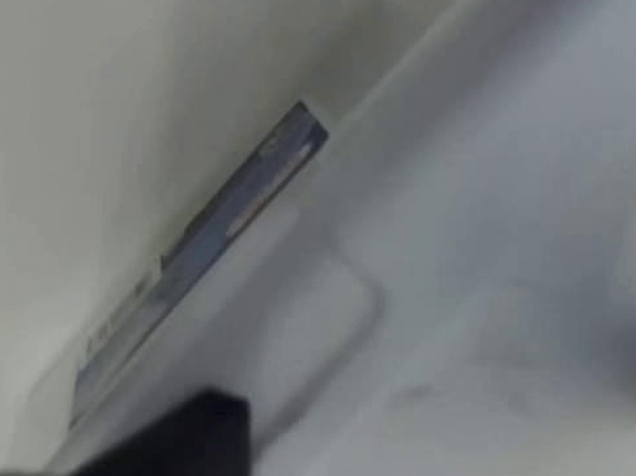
Q1. Let me know whether the lid near [585, 142] is farther from the camera than 10 inches.
A1. No

Q2. What's the depth of point [265, 325] in this frame?
A2. 5.4 inches

Q3. I want to know how far point [406, 397] is from the camera.
A3. 5.8 inches

Q4. Estimate how far from the lens point [506, 89] is.
A4. 5.0 inches

Q5. How far does the camera sit from point [368, 369]?
A5. 5.5 inches

